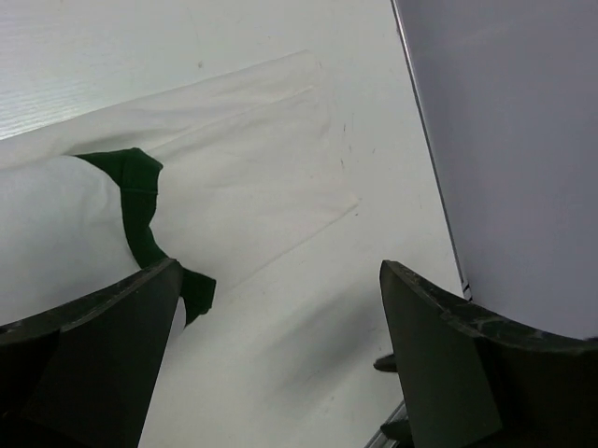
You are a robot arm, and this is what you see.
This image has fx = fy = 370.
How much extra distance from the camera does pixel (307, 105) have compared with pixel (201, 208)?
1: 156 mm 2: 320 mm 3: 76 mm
3

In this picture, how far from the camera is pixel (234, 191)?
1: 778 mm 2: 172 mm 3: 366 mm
3

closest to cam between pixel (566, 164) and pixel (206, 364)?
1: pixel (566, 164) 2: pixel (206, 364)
2

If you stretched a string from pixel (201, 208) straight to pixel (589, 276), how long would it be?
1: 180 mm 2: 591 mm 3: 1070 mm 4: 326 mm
2

